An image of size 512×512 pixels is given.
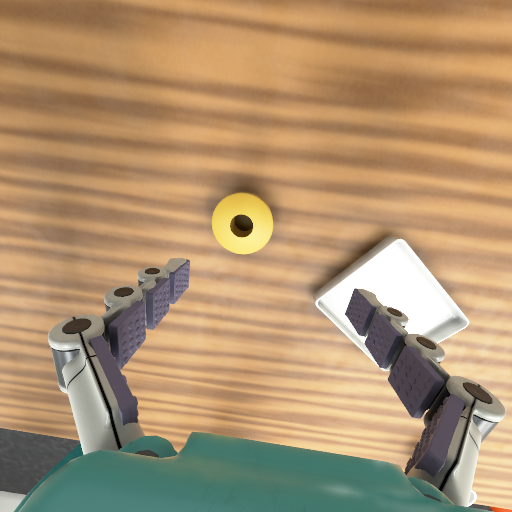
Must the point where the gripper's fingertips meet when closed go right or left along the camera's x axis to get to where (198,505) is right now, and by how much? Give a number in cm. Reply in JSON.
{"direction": "left", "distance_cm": 1.8}

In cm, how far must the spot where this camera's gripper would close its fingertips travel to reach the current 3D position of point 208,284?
18.7

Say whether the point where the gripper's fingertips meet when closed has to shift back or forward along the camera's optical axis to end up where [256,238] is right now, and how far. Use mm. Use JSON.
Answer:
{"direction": "forward", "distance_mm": 104}

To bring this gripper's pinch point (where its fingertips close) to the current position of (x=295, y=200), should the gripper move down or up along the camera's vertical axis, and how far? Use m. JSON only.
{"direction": "up", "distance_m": 0.095}

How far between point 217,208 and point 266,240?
0.071 metres

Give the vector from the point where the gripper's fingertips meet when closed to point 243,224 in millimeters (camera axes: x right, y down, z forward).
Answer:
(-27, -66, 132)

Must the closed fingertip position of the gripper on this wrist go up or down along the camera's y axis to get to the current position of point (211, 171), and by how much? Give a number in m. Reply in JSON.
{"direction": "up", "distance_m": 0.129}

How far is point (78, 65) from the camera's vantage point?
22.8 centimetres

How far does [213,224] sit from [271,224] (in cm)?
7.1

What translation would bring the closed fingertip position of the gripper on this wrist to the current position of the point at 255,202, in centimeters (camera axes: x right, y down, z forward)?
(-1.0, -8.5, 9.1)

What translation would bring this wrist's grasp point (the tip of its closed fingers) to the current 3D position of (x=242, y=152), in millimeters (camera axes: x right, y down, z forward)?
(-26, -149, 102)

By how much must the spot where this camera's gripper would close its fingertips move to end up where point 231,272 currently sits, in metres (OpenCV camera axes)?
(-0.046, 0.002, 0.157)

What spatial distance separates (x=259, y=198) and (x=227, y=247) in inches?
2.84

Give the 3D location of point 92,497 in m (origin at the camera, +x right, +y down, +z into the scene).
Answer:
(-0.022, 0.033, 0.028)

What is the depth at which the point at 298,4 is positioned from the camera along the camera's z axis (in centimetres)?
20.2

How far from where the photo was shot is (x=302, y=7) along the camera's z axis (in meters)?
0.203

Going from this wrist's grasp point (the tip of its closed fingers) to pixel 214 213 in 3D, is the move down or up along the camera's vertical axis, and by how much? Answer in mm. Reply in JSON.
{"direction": "up", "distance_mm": 74}

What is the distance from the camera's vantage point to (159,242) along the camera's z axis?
29.4 centimetres

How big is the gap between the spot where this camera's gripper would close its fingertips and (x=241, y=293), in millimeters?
175

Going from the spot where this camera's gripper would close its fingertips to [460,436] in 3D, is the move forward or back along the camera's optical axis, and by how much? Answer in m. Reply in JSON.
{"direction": "back", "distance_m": 0.089}
